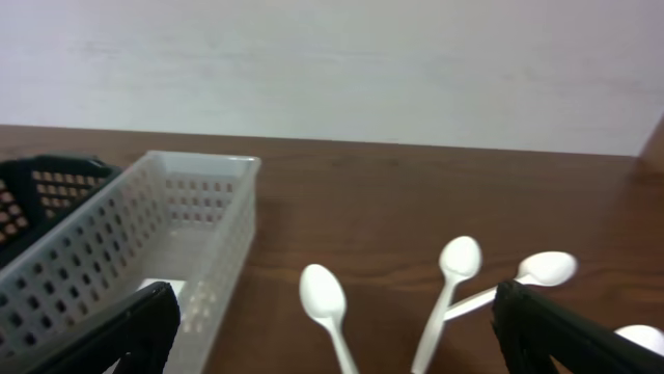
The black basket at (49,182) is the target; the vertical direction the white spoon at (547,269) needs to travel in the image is up.
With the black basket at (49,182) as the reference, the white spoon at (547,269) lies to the right in the picture.
